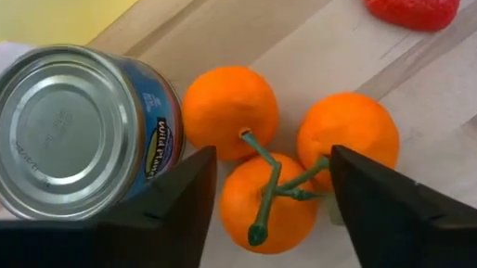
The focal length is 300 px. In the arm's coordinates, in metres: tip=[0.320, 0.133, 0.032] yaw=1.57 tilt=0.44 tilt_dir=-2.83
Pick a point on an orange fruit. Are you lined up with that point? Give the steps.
Orange fruit: at (348, 121)
Spot straight below the gripper: (277, 154)
Error right in the picture ≈ 0.028 m
Error up in the picture ≈ 0.013 m
Picture right, in the arm's axes = (cos(yaw), sin(yaw)) = (cos(1.57), sin(1.57)) = (0.001, 1.000)
Picture up, in the arm's axes = (-sin(yaw), cos(yaw)) = (-1.000, 0.001)
Move = error right × picture right + error up × picture up = 0.028 × (0.001, 1.000) + 0.013 × (-1.000, 0.001) = (-0.013, 0.028) m
Target = tip + move = (0.320, 0.133) + (-0.013, 0.028) = (0.307, 0.161) m
Distance to move = √((-0.013)² + 0.028²) = 0.031 m
Lined up (within 0.02 m)? 0.031 ≥ 0.02, so no
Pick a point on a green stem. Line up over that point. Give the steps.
Green stem: at (259, 227)
Spot straight below the gripper: (277, 154)
Error right in the picture ≈ -0.003 m
Error up in the picture ≈ -0.015 m
Picture right, in the arm's axes = (cos(yaw), sin(yaw)) = (cos(1.57), sin(1.57)) = (0.001, 1.000)
Picture up, in the arm's axes = (-sin(yaw), cos(yaw)) = (-1.000, 0.001)
Move = error right × picture right + error up × picture up = -0.003 × (0.001, 1.000) + (-0.015) × (-1.000, 0.001) = (0.015, -0.003) m
Target = tip + move = (0.320, 0.133) + (0.015, -0.003) = (0.335, 0.130) m
Distance to move = √(0.015² + (-0.003)²) = 0.015 m
Lined up already (within 0.02 m)? 0.015 < 0.02, so yes
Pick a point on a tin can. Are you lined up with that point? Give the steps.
Tin can: at (82, 134)
Spot straight below the gripper: (277, 154)
Error right in the picture ≈ -0.082 m
Error up in the picture ≈ 0.008 m
Picture right, in the arm's axes = (cos(yaw), sin(yaw)) = (cos(1.57), sin(1.57)) = (0.001, 1.000)
Picture up, in the arm's axes = (-sin(yaw), cos(yaw)) = (-1.000, 0.001)
Move = error right × picture right + error up × picture up = -0.082 × (0.001, 1.000) + 0.008 × (-1.000, 0.001) = (-0.008, -0.082) m
Target = tip + move = (0.320, 0.133) + (-0.008, -0.082) = (0.312, 0.051) m
Distance to move = √((-0.008)² + (-0.082)²) = 0.082 m
Lined up (within 0.02 m)? 0.082 ≥ 0.02, so no
